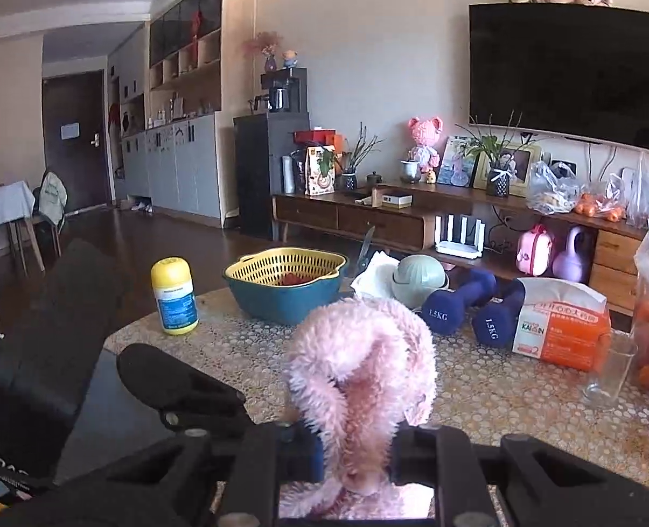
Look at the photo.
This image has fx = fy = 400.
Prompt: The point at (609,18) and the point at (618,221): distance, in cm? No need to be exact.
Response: about 97 cm

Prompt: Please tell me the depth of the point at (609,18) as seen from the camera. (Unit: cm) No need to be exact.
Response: about 121 cm

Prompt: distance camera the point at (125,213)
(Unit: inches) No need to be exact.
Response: about 179 in

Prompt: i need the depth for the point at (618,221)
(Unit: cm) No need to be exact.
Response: about 137 cm

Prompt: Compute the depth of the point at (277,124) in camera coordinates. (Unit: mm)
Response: about 2616 mm

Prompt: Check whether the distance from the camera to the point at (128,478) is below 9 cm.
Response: yes

